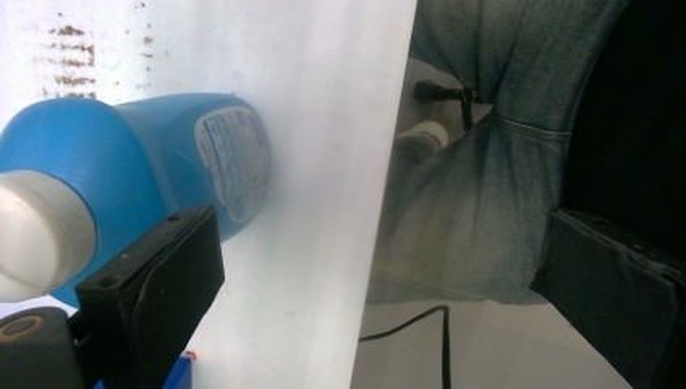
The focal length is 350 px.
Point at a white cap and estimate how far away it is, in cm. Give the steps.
Position in the image: (38, 234)
Endpoints: (48, 175), (48, 292)
Apparent span = 292 - 175 = 117 px
Real span ~ 3.0 cm
Depth = focal length * real span / apparent span = 350 * 3.0 / 117 = 9.0 cm
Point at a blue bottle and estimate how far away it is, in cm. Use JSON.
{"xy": [186, 154], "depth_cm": 12.5}
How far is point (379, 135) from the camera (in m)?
0.260
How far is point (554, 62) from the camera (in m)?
0.329
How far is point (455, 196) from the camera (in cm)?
40.9
